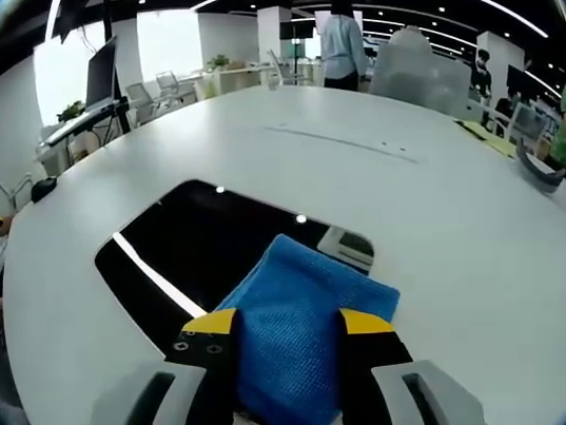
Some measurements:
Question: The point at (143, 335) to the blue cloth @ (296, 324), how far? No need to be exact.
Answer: 11 centimeters

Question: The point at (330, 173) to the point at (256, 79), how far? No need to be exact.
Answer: 447 centimeters

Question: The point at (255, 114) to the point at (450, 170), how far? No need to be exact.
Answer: 45 centimeters

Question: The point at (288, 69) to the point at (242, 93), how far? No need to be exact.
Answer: 343 centimeters

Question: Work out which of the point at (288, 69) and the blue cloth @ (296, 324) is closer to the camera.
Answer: the blue cloth @ (296, 324)

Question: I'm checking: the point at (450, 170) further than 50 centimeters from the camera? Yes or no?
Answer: no

